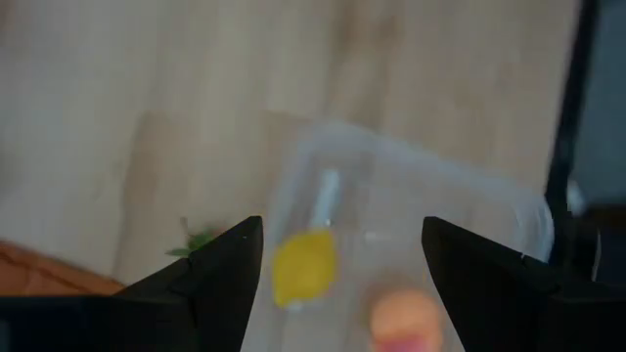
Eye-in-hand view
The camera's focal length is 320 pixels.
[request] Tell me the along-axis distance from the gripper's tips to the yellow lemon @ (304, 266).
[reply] 3 in
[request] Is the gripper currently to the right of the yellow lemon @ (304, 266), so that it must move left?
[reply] yep
